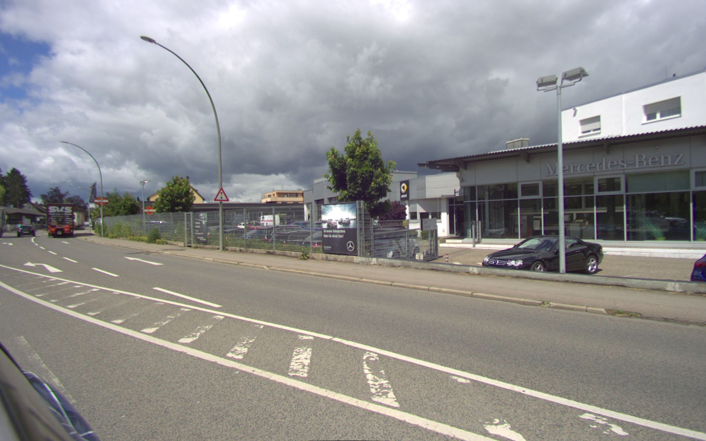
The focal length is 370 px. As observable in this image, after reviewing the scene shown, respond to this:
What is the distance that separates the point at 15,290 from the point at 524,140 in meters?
26.8

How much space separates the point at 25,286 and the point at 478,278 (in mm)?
11218

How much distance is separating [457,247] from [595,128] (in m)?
18.0

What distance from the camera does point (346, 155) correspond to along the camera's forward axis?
15.0 meters

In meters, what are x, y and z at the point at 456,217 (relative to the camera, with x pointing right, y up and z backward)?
(8.34, 0.16, -28.03)

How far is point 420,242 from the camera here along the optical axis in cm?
1604

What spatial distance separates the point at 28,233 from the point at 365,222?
5009 centimetres

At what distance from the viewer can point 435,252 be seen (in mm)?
17051

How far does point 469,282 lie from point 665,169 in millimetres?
14357

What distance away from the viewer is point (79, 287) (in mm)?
8940

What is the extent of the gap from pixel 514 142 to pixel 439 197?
248 inches

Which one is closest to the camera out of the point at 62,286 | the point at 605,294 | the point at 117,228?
the point at 605,294

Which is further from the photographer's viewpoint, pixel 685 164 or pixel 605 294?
pixel 685 164

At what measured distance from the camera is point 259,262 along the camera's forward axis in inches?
547

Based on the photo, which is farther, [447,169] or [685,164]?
[447,169]

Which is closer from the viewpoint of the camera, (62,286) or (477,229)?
(62,286)

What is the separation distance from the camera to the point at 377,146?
14.6 m

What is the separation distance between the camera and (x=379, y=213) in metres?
15.7

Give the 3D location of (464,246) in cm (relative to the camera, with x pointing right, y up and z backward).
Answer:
(692, -158, -2170)

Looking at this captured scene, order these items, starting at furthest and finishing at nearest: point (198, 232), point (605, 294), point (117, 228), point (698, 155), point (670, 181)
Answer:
point (117, 228), point (198, 232), point (670, 181), point (698, 155), point (605, 294)

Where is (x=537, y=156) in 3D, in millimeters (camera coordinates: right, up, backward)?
(10310, 3321, -19929)

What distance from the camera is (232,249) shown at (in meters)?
18.6

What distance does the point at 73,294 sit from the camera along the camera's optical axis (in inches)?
315
